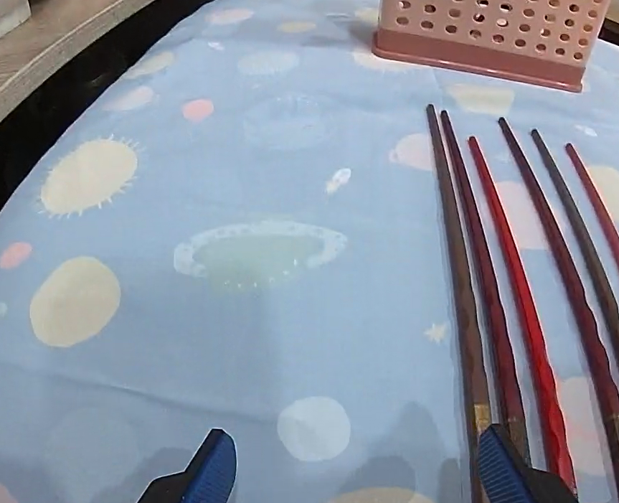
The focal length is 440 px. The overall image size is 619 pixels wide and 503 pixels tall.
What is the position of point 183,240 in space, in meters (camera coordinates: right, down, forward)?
(-0.058, -0.006, 0.198)

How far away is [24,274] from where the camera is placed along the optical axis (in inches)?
7.45

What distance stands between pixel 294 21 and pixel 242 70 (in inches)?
4.79

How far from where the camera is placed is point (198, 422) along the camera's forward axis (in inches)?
5.59

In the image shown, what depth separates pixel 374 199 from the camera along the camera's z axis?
214mm

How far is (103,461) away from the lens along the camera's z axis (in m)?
0.132

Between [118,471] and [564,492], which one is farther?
[118,471]

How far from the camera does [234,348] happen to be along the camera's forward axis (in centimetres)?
16.1

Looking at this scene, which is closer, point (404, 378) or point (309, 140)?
point (404, 378)

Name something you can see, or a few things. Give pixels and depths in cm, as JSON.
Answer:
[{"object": "pink perforated plastic holder", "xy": [490, 1], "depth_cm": 27.6}, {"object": "blue planet-print tablecloth", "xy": [224, 309], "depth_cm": 17.3}]

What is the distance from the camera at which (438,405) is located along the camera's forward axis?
14.4 cm

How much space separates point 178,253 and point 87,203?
0.243 feet

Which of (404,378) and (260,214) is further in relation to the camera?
(260,214)

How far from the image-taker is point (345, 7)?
0.423 metres

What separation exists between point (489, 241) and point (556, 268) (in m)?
0.035

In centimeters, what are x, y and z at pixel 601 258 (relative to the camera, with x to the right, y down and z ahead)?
(14.7, -0.1, 18.9)

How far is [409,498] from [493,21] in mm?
327

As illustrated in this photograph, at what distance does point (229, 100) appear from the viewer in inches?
11.02
